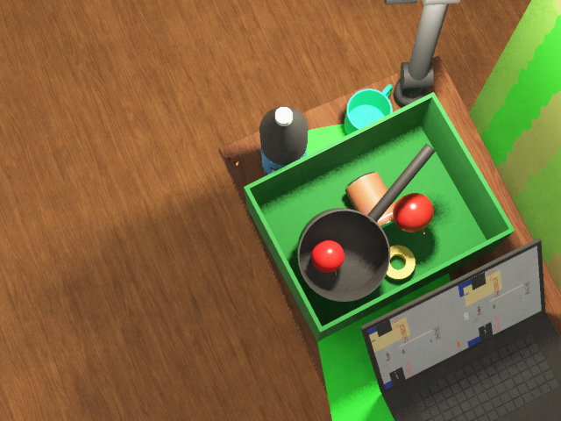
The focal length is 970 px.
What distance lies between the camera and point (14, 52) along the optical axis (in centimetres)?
277.2

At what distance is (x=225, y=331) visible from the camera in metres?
2.58

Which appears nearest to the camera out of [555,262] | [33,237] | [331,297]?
[331,297]

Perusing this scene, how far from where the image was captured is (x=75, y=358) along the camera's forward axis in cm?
257.0

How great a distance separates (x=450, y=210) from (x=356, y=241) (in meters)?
0.22

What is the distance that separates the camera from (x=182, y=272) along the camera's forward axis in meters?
2.62

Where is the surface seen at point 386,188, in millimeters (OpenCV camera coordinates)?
(207, -44, 1895)

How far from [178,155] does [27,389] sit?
0.75 meters

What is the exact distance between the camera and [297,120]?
170.4cm

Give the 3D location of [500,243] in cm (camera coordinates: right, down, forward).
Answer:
(42.5, 6.3, 186.7)

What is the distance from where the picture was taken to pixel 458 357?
1.86m

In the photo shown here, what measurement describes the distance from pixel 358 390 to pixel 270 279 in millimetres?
793

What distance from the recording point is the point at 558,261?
2.45 meters

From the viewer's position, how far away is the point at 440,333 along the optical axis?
178.9cm

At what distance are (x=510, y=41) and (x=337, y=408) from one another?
913mm

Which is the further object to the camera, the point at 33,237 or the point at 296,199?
the point at 33,237

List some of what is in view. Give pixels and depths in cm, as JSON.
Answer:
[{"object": "bottle", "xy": [282, 138], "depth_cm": 170.1}, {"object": "pot", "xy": [354, 243], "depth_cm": 186.1}]

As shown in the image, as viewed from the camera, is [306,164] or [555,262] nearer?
[306,164]
